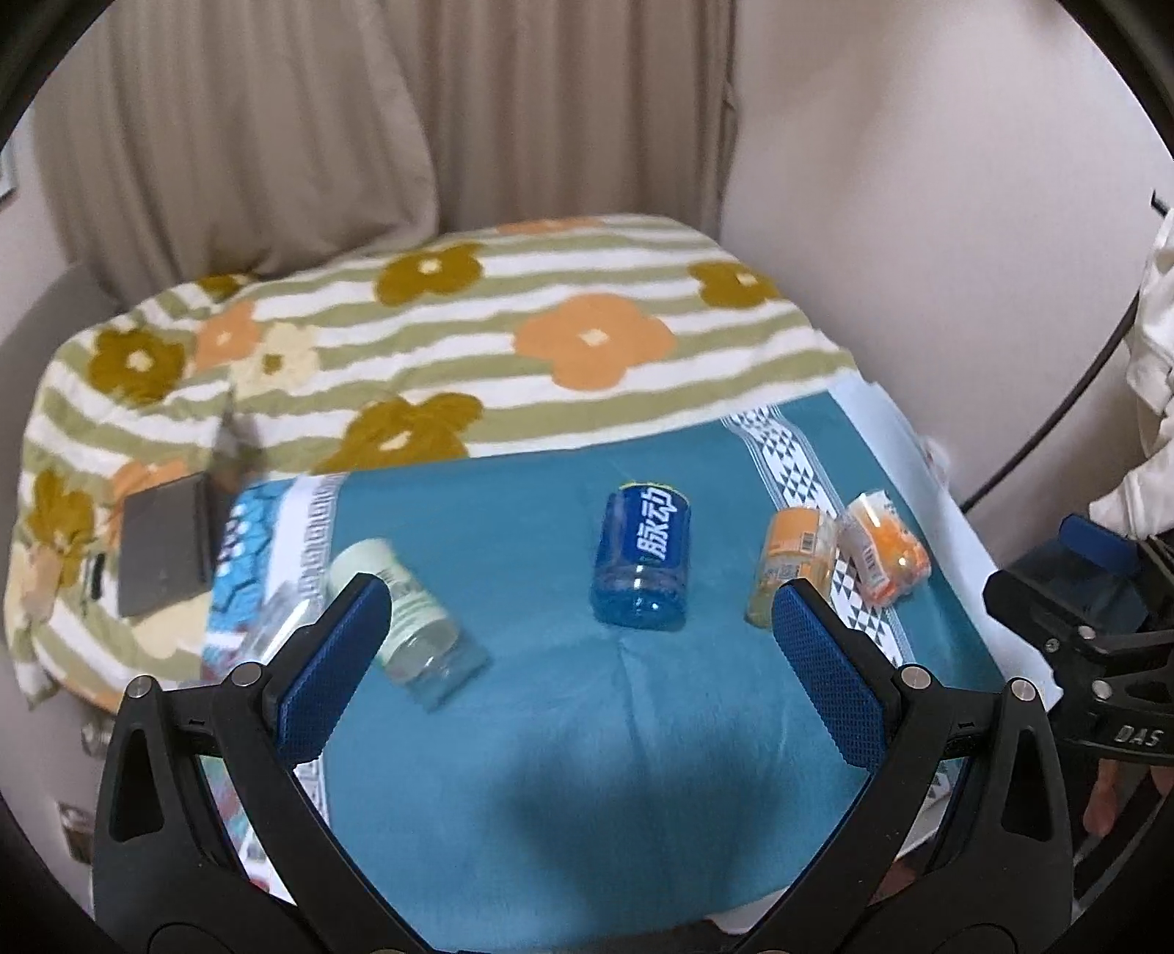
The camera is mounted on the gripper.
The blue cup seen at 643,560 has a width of 0.061 m.
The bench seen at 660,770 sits 0.238 m from the camera.
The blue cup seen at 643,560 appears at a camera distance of 0.277 m.
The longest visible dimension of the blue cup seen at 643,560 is 0.104 m.
